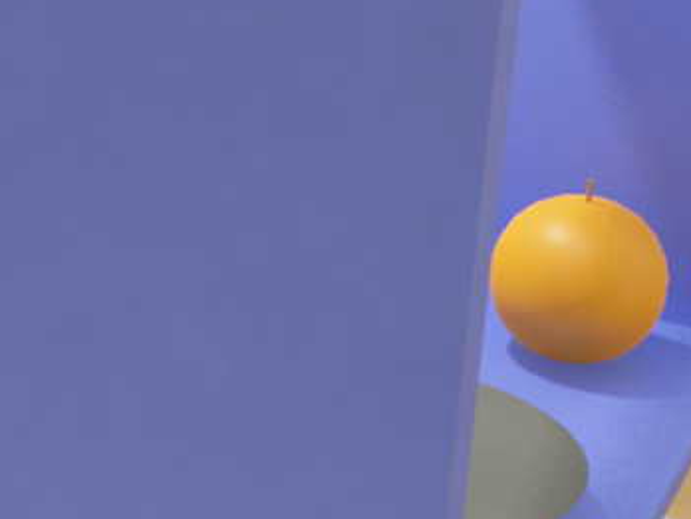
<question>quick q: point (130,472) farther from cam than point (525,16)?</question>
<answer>nope</answer>
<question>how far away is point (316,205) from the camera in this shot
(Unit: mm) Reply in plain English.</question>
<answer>I'd say 363 millimeters.</answer>
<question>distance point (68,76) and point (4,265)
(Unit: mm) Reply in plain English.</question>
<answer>I'd say 50 millimeters.</answer>
